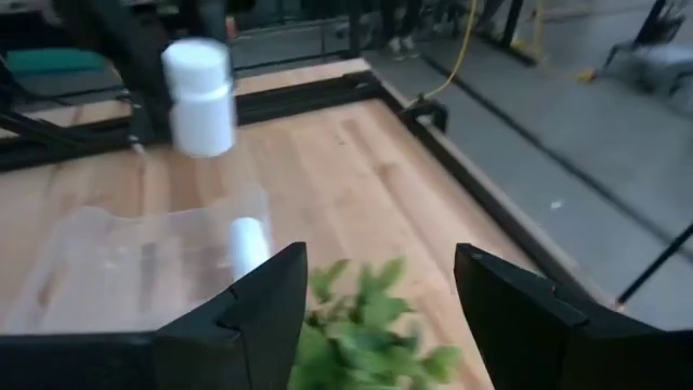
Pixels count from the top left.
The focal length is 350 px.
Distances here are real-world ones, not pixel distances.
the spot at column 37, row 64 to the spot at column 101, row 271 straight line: 3.21 m
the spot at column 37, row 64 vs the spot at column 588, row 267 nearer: the spot at column 588, row 267
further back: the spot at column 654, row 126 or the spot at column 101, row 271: the spot at column 654, row 126
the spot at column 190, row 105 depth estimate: 0.22 m
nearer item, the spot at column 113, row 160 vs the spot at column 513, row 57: the spot at column 113, row 160
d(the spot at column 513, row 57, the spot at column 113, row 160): 3.44 m
